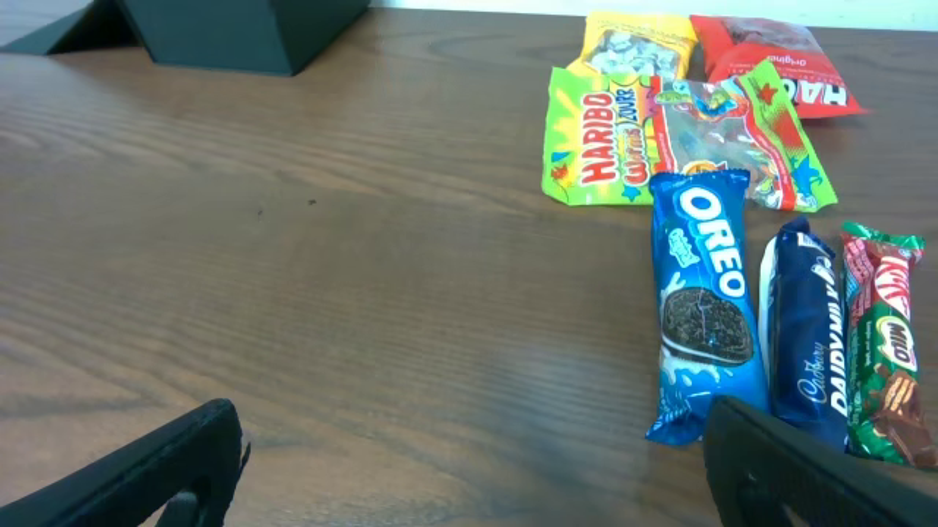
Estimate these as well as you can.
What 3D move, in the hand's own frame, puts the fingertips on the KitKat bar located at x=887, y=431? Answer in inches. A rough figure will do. The TCP reaches the KitKat bar located at x=887, y=431 after a tool-frame translation of 7 inches to the right, 3 inches down and 3 inches forward.
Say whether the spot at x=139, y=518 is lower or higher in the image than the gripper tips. The spot at x=139, y=518 is lower in the image.
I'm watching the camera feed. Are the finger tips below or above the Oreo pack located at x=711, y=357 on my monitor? The finger tips appear below the Oreo pack located at x=711, y=357 in the 2D image.
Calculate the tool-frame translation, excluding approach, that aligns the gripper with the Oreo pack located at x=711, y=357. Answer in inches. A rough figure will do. To center the Oreo pack located at x=711, y=357 on the tool axis, the gripper moves 4 inches to the right and 2 inches down.
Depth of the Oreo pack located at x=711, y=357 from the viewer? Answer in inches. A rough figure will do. It's 8 inches away.
